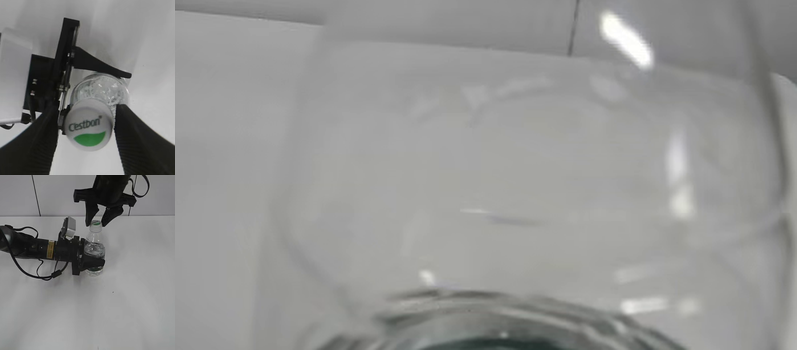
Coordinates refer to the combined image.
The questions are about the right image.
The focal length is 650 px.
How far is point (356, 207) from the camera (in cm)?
33.7
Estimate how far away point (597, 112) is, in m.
0.500
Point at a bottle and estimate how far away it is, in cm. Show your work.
Pixel: (521, 290)
Endpoints: (266, 277), (789, 277)
Apparent size = 789 − 266 = 523 px
True size ≈ 24.2 cm
Distance from the camera = focal length × true size ÷ apparent size = 650 × 24.2 ÷ 523 = 30.1 cm
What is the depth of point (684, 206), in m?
0.376
